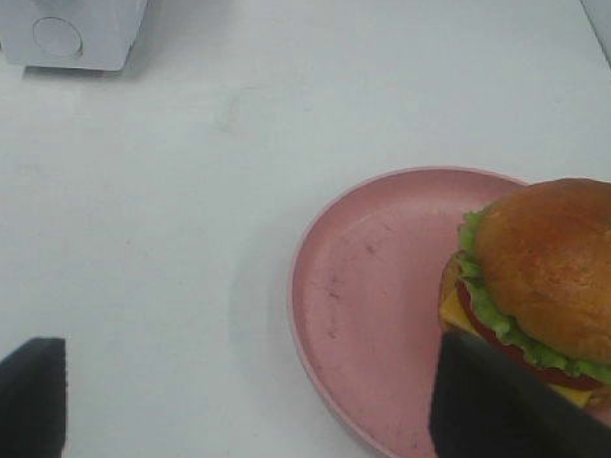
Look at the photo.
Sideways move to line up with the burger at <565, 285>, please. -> Something like 14.9 centimetres to the right.
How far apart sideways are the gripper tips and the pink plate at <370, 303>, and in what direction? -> That's 7.7 centimetres to the right.
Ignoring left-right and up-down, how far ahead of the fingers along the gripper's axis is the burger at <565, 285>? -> 16.9 centimetres more.
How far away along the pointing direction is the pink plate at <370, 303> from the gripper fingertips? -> 24.8 centimetres ahead.
